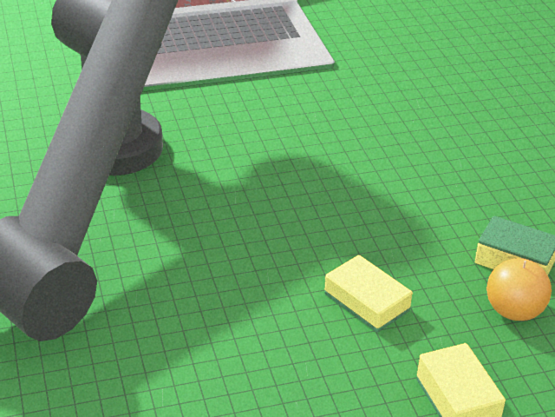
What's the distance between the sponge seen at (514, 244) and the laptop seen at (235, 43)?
Approximately 2.1 ft

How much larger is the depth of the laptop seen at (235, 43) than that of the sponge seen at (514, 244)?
Approximately 1.4 ft

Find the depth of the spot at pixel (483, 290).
Approximately 4.5 ft

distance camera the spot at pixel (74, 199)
Approximately 4.1 ft

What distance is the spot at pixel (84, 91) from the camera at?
Approximately 4.4 ft

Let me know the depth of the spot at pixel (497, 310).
Approximately 4.3 ft

